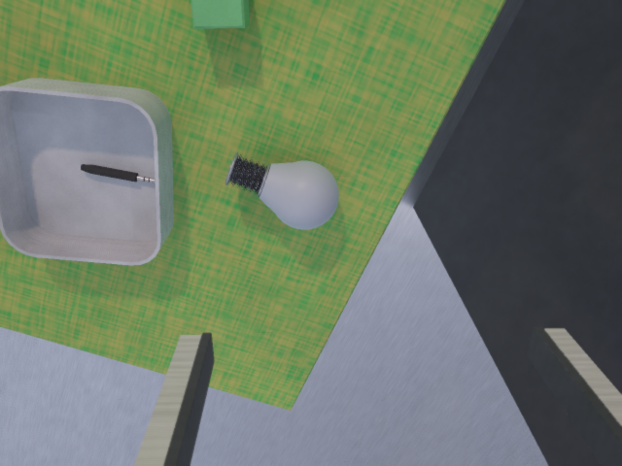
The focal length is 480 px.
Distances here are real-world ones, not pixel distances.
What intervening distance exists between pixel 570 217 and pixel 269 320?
50.0cm

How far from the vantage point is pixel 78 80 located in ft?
1.098

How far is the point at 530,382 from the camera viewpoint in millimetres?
654

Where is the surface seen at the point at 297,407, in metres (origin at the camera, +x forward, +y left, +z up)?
(1.621, 0.045, -0.594)

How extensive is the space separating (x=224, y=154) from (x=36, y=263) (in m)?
0.189

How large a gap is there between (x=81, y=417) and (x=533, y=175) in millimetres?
1602

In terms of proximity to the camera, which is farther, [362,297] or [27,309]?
[362,297]

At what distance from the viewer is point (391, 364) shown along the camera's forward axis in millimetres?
1544

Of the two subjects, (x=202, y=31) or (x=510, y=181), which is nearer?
(x=202, y=31)

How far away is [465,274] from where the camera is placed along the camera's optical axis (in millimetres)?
917

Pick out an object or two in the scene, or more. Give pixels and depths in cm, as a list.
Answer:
- bulb (290, 189): 32.5 cm
- plug (115, 173): 35.5 cm
- tray (72, 196): 36.9 cm

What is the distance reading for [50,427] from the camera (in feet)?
5.414

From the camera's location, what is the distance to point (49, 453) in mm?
1706

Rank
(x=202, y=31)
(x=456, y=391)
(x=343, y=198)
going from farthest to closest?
(x=456, y=391)
(x=343, y=198)
(x=202, y=31)

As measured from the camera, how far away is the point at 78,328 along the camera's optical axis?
1.404 feet

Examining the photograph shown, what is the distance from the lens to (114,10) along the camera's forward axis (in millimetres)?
316

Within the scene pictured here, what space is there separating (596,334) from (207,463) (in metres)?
1.545

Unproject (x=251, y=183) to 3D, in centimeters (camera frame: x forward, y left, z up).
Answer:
(33.4, 4.2, 3.5)
